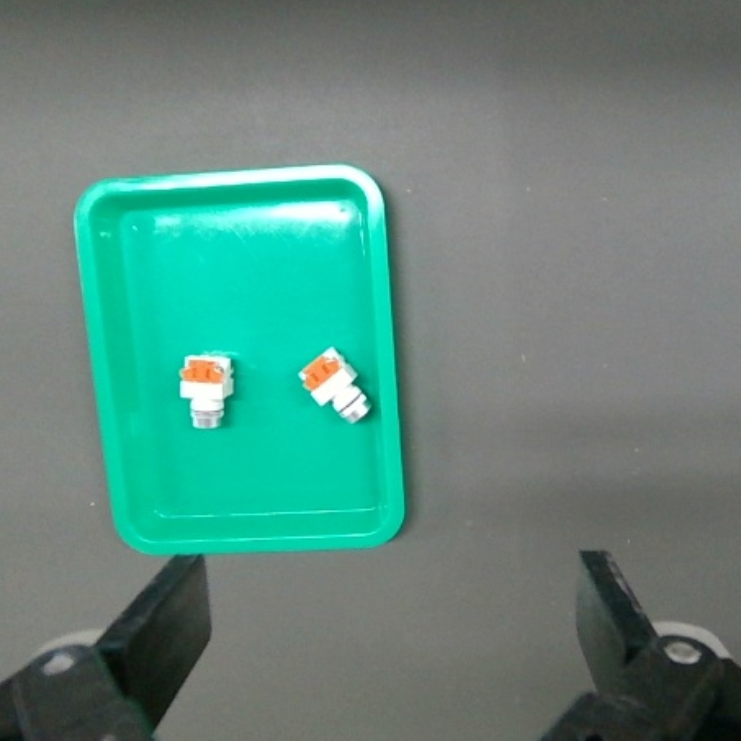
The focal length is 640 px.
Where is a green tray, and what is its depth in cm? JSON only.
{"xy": [257, 267], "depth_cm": 56.1}
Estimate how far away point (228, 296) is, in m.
0.566
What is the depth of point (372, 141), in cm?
54.2
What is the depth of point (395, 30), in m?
0.528
